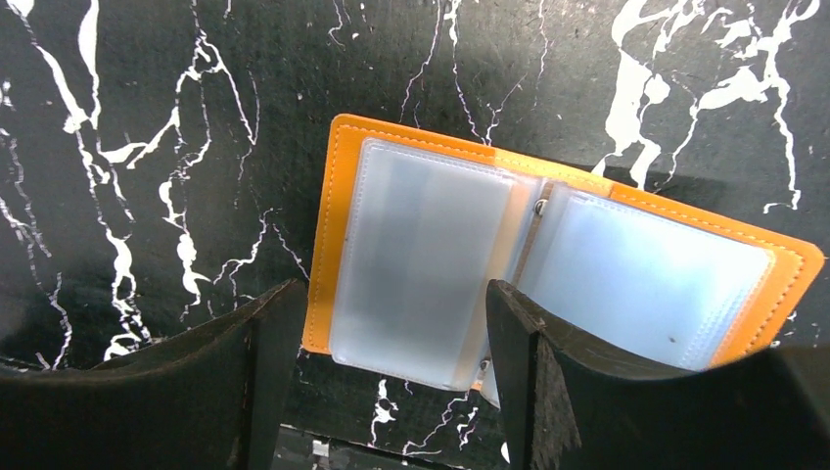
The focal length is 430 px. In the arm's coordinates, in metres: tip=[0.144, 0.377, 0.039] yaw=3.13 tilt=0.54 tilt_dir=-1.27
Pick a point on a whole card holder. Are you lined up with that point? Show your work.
Whole card holder: pixel (450, 214)
Spot straight below the gripper: (401, 272)
Offset right in the picture ≈ 0.018 m
Offset up in the picture ≈ 0.023 m
Picture right, in the arm's axes = (cos(yaw), sin(yaw)) = (cos(3.13), sin(3.13)) = (-1.000, 0.012)
Picture up, in the arm's axes = (-sin(yaw), cos(yaw)) = (-0.012, -1.000)
Move = offset right × picture right + offset up × picture up = 0.018 × (-1.000, 0.012) + 0.023 × (-0.012, -1.000) = (-0.018, -0.023) m
New position = tip + move = (0.144, 0.377) + (-0.018, -0.023) = (0.126, 0.354) m
Distance to move = √((-0.018)² + (-0.023)²) = 0.029 m
Lined up (within 0.02 m)? 0.029 ≥ 0.02, so no
